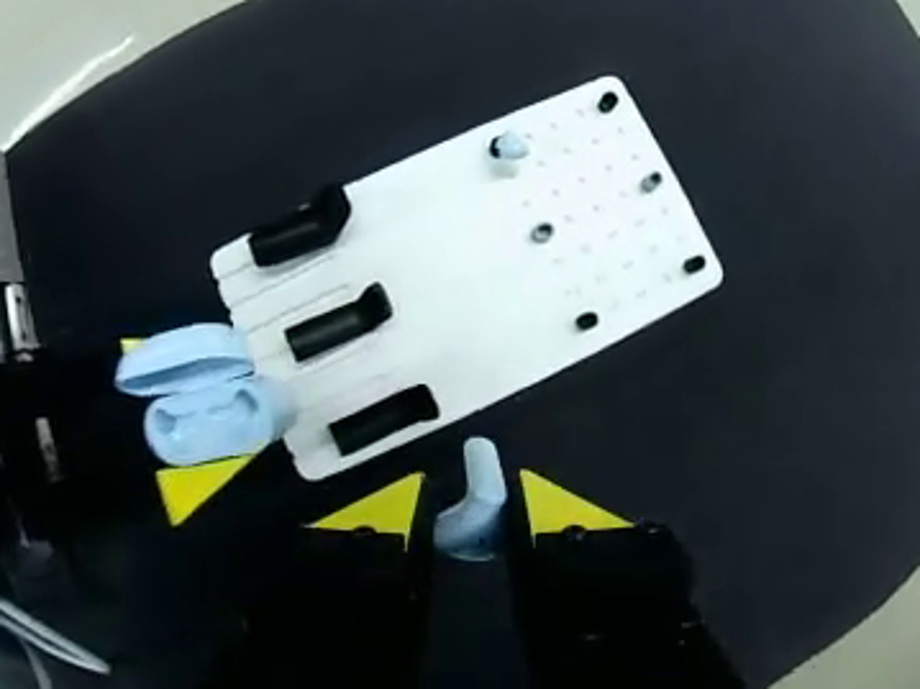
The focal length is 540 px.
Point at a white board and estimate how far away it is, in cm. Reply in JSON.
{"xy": [488, 295], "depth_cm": 32.3}
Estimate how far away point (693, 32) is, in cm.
36.1
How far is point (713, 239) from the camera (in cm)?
34.1
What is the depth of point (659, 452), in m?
0.324
